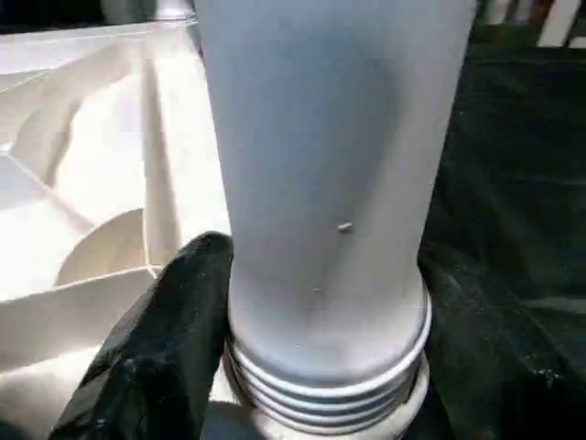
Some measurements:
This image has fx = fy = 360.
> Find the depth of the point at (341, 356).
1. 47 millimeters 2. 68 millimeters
2
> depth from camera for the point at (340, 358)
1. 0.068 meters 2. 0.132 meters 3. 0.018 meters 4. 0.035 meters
1
